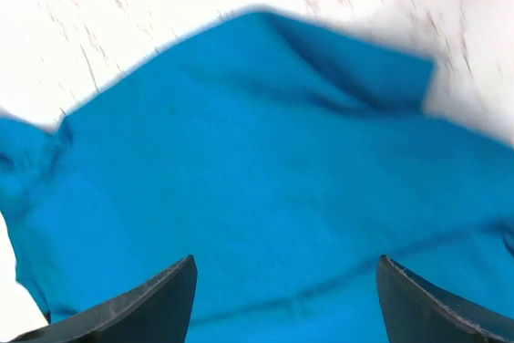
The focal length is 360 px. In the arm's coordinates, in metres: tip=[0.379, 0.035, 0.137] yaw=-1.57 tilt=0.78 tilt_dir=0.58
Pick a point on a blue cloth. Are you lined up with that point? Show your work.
Blue cloth: at (270, 150)
Going straight down, the gripper lands at: (367, 211)
Gap right in the picture ≈ -0.078 m
Gap up in the picture ≈ 0.041 m
Picture right, in the arm's axes = (cos(yaw), sin(yaw)) = (cos(-1.57), sin(-1.57)) = (0.001, -1.000)
Picture up, in the arm's axes = (-sin(yaw), cos(yaw)) = (1.000, 0.001)
Move = gap right * picture right + gap up * picture up = -0.078 * (0.001, -1.000) + 0.041 * (1.000, 0.001) = (0.041, 0.078) m
New position = tip + move = (0.379, 0.035) + (0.041, 0.078) = (0.420, 0.113) m
Length of the move = sqrt(0.041^2 + 0.078^2) = 0.088 m
Lined up (within 0.02 m)? 0.088 >= 0.02, so no
